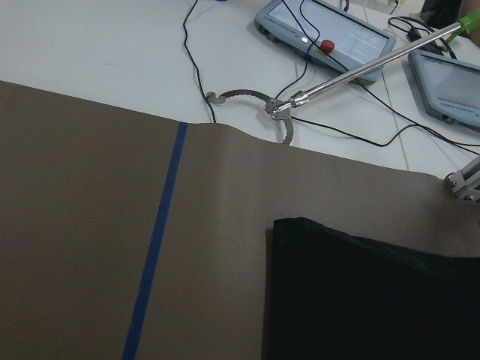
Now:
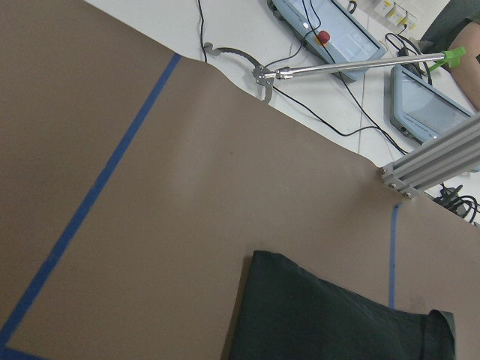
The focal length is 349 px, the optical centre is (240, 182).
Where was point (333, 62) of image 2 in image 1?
[346, 70]
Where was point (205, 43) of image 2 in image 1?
[206, 94]
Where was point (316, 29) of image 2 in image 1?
[316, 40]
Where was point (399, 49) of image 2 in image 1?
[407, 32]
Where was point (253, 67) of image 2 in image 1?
[263, 103]
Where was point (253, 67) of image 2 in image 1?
[264, 103]
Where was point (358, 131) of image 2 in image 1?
[397, 136]
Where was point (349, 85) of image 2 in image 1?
[369, 87]
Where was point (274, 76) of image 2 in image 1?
[290, 105]
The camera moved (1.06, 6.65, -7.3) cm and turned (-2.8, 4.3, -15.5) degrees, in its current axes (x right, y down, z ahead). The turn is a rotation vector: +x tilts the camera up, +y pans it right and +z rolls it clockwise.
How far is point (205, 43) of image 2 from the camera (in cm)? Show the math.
Same point in image 1: (206, 94)
Lens distortion: small
With the camera's turn undone = (206, 94) rotated by (2.8, -4.3, 15.5) degrees = (207, 65)
Parallax in y = 65 − 43 = 22 px
Pixels from centre = 65 − 182 = -117 px
Depth = (focal length × move down − pixels from centre × move ahead) ÷ parallax = (349 × 6.65 − (-117) × (-7.3)) ÷ 22 = (2320.85 − 854.1) ÷ 22 = 1466.75 ÷ 22 = 66.7 cm
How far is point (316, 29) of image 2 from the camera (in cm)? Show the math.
Same point in image 1: (316, 40)
Lens distortion: small
With the camera's turn undone = (316, 40) rotated by (2.8, -4.3, 15.5) degrees = (328, 45)
Parallax in y = 45 − 29 = 16 px
Pixels from centre = 45 − 182 = -137 px
Depth = (focal length × move down − pixels from centre × move ahead) ÷ parallax = (349 × 6.65 − (-137) × (-7.3)) ÷ 16 = (2320.85 − 1000.1) ÷ 16 = 1320.75 ÷ 16 = 82.5 cm
